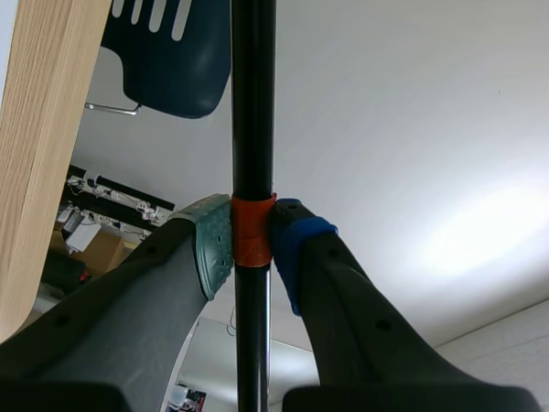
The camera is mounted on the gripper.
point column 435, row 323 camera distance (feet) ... 6.7
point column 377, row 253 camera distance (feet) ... 5.5
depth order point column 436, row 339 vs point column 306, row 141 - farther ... point column 436, row 339
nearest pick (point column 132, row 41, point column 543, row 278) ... point column 132, row 41
